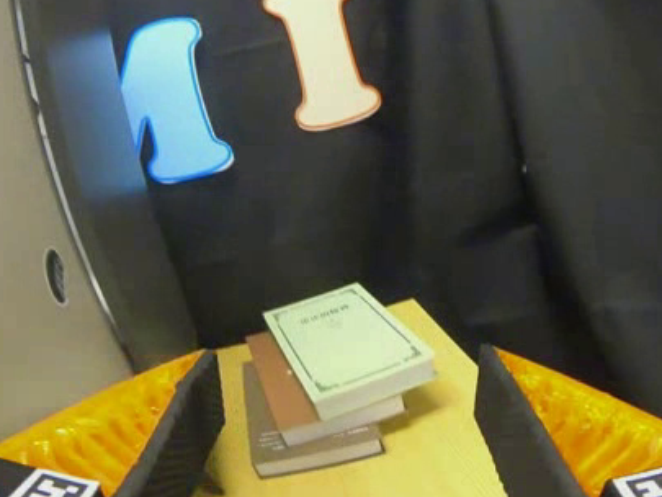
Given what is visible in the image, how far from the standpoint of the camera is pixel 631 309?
0.760 metres

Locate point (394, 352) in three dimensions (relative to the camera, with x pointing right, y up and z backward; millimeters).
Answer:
(77, -148, -636)

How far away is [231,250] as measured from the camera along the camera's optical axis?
2.830ft

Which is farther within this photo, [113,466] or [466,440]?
[466,440]

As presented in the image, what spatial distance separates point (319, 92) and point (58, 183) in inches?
22.35

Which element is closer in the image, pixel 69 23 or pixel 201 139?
pixel 69 23

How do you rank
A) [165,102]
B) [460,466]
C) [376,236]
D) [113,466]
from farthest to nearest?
[376,236] → [165,102] → [460,466] → [113,466]

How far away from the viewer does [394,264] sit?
3.234 feet

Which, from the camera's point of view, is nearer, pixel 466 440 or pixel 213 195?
pixel 466 440

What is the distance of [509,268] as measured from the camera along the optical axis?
91.0 cm

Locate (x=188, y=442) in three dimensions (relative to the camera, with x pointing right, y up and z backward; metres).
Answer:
(-0.035, -0.057, -0.121)

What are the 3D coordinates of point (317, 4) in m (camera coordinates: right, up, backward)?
(-0.024, 0.454, -0.777)

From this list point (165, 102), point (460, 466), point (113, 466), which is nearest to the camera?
point (113, 466)

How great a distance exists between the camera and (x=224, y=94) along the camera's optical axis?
780mm

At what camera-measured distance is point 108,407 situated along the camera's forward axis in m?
0.116

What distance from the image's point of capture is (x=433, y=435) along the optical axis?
0.637 m

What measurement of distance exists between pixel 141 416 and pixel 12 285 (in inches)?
7.25

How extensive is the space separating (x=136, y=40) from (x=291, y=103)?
280 mm

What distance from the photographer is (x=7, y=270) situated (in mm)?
245

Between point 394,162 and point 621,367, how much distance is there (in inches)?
23.20

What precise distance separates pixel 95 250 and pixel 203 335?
0.548 meters

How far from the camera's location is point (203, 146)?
792mm

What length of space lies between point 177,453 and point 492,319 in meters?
0.921
